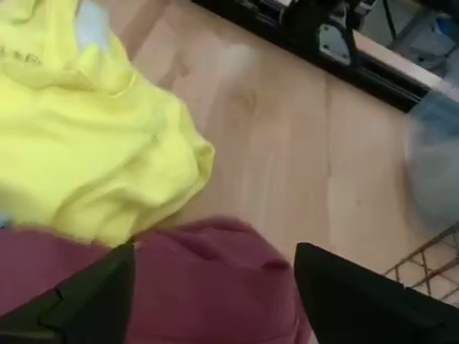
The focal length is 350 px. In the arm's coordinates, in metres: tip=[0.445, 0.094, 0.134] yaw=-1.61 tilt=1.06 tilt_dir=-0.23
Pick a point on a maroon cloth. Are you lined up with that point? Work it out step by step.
Maroon cloth: pixel (219, 331)
Spot straight below the gripper: (147, 336)
Error right in the picture ≈ 0.039 m
Error up in the picture ≈ 0.007 m
Picture right, in the arm's axes = (cos(yaw), sin(yaw)) = (cos(-1.61), sin(-1.61)) = (-0.039, -0.999)
Picture up, in the arm's axes = (-sin(yaw), cos(yaw)) = (0.999, -0.039)
Move = error right × picture right + error up × picture up = 0.039 × (-0.039, -0.999) + 0.007 × (0.999, -0.039) = (0.005, -0.039) m
Goal = tip + move = (0.445, 0.094) + (0.005, -0.039) = (0.450, 0.055) m
Length of the move = √(0.005² + (-0.039)²) = 0.039 m
Lined up (within 0.02 m)? 0.039 ≥ 0.02, so no
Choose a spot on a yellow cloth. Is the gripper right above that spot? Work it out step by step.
Yellow cloth: pixel (46, 125)
Spot straight below the gripper: (147, 336)
Error right in the picture ≈ -0.074 m
Error up in the picture ≈ 0.111 m
Picture right, in the arm's axes = (cos(yaw), sin(yaw)) = (cos(-1.61), sin(-1.61)) = (-0.039, -0.999)
Picture up, in the arm's axes = (-sin(yaw), cos(yaw)) = (0.999, -0.039)
Move = error right × picture right + error up × picture up = -0.074 × (-0.039, -0.999) + 0.111 × (0.999, -0.039) = (0.114, 0.070) m
Goal = tip + move = (0.445, 0.094) + (0.114, 0.070) = (0.559, 0.164) m
Length of the move = √(0.114² + 0.070²) = 0.134 m
Lined up (within 0.02 m)? 0.134 ≥ 0.02, so no
